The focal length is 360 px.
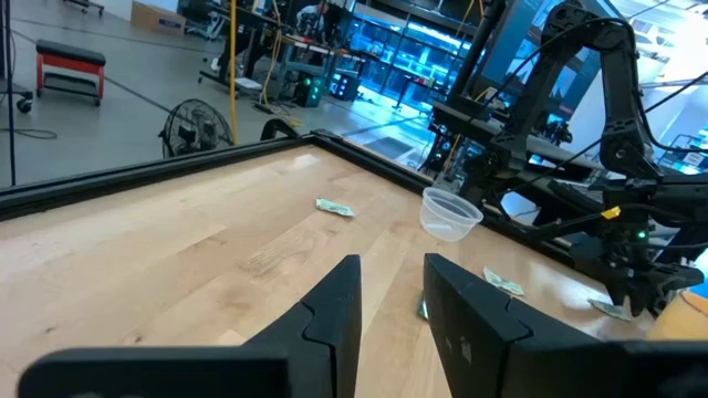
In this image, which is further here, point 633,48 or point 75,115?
point 75,115

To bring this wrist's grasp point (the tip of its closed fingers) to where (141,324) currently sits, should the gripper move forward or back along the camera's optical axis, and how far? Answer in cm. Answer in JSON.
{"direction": "forward", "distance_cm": 14.3}

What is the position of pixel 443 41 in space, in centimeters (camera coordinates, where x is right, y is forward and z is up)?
(98.2, 406.5, 184.3)

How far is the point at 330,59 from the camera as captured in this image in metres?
4.28

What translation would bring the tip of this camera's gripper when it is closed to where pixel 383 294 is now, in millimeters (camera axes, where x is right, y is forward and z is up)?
(19, 281, -81)

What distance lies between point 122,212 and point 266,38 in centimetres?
408.3

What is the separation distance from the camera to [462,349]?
7.7cm

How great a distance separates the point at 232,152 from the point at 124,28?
544.6cm

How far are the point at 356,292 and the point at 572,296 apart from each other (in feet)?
1.98

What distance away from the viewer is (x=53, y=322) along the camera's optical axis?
23.1 cm

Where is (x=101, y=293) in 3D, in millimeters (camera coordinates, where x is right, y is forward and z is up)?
(-190, 263, -67)

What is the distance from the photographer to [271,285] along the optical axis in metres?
0.34

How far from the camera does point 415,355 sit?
32.4 centimetres

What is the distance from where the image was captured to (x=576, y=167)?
1164 millimetres

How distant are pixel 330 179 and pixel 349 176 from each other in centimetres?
5.8

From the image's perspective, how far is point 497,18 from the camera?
113.0 centimetres

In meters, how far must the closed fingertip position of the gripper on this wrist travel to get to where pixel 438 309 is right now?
0.02

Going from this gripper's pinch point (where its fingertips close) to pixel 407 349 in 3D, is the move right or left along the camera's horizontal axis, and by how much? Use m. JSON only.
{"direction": "right", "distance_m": 0.036}

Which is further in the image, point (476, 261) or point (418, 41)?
point (418, 41)

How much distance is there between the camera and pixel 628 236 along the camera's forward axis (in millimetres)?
529

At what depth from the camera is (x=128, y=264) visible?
0.30m

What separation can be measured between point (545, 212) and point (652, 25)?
14.990 feet

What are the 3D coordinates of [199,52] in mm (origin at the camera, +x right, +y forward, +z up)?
(-2156, 4879, 2066)

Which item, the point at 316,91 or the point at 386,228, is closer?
the point at 386,228

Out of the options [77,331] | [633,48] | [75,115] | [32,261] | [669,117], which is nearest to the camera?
[77,331]

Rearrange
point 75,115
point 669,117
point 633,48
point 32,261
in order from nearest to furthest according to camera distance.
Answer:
point 32,261
point 633,48
point 75,115
point 669,117

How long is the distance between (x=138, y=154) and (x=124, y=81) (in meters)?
1.42
